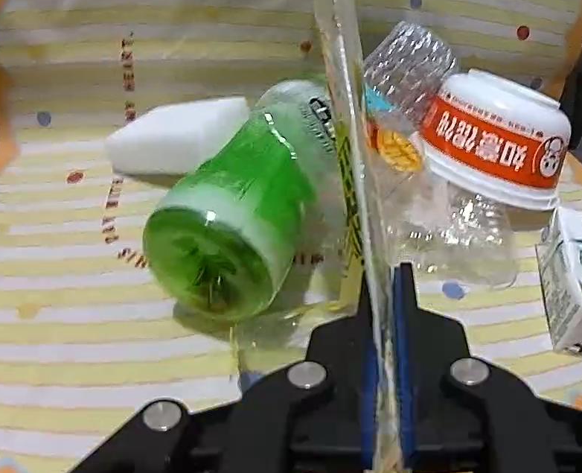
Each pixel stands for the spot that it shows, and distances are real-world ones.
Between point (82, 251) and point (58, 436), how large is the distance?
132 mm

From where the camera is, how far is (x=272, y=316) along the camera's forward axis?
25.3 centimetres

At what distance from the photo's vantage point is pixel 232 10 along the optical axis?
1.105 ft

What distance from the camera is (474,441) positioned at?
67mm

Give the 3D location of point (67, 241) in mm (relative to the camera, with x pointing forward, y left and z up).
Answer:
(296, 158, -8)

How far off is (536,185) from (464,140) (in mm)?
67

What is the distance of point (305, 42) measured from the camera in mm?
361

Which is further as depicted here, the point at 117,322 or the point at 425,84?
the point at 425,84

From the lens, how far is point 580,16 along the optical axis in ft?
1.207

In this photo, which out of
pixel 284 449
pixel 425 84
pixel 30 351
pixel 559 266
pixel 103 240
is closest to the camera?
pixel 284 449

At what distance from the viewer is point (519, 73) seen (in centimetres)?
40.8

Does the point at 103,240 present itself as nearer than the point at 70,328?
No

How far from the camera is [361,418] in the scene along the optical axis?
75mm

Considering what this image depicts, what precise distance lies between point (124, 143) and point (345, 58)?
0.266m

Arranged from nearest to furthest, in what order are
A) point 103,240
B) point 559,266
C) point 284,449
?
point 284,449 < point 559,266 < point 103,240

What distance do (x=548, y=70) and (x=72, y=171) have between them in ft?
1.573

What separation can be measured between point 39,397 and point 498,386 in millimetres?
228

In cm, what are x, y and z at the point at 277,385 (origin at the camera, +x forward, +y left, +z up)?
(8.1, 0.3, -2.7)

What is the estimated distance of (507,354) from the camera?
0.239 metres

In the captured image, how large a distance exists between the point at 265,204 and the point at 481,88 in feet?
0.700

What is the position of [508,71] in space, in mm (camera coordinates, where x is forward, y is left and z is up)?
(403, -217, 165)

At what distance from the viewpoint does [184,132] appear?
30.6cm
